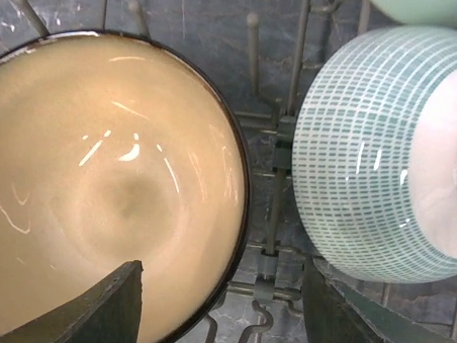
Does the end effector need a leftward or rightward shift to align with the tan bowl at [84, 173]?
left

gripper pushed 10 cm where it points... still short of the tan bowl? Yes or no?
no

